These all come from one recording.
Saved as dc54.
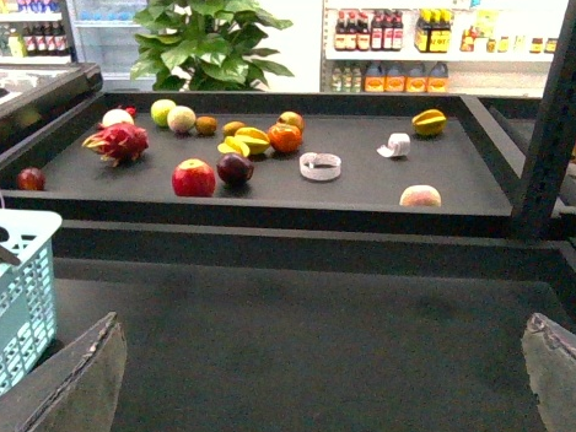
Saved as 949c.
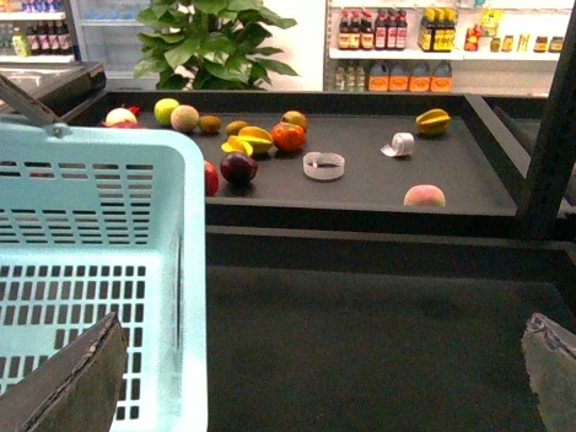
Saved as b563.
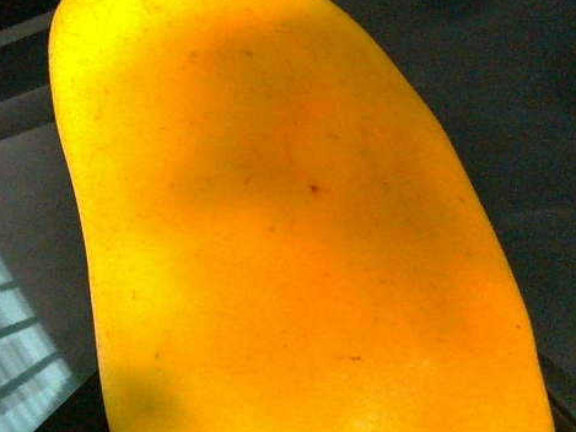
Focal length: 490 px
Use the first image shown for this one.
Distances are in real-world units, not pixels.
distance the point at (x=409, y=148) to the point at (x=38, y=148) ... 92.7 cm
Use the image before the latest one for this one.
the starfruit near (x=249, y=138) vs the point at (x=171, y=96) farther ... The point at (x=171, y=96)
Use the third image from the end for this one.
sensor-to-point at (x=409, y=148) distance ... 126.7 cm
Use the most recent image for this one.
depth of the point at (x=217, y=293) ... 6.1 cm
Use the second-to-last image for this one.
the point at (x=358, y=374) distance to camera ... 64.9 cm
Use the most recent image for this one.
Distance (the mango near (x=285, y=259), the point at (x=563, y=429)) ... 4.9 cm
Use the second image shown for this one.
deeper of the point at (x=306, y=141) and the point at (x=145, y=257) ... The point at (x=306, y=141)
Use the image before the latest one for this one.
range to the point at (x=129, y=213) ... 47.8 cm
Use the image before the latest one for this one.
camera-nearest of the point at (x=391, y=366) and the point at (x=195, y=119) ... The point at (x=391, y=366)
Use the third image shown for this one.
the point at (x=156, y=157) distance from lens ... 6.4 cm
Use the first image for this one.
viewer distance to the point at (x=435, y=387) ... 63.6 cm
